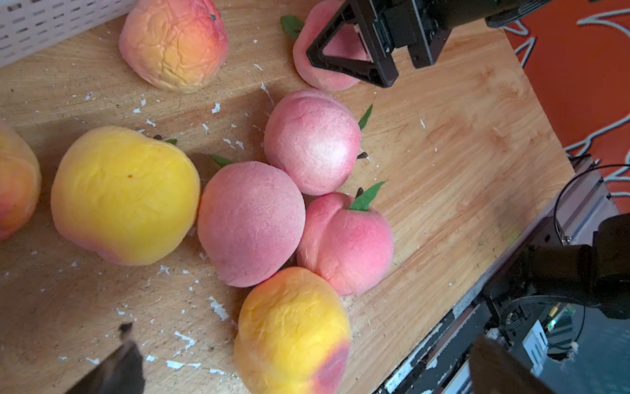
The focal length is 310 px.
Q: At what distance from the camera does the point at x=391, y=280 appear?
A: ~32.0 centimetres
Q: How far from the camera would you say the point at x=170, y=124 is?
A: ~24.2 centimetres
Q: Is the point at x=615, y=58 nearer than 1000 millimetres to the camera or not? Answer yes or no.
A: yes
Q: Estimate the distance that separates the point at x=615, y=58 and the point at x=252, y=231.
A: ~66.5 centimetres
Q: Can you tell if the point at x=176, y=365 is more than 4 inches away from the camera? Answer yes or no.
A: yes
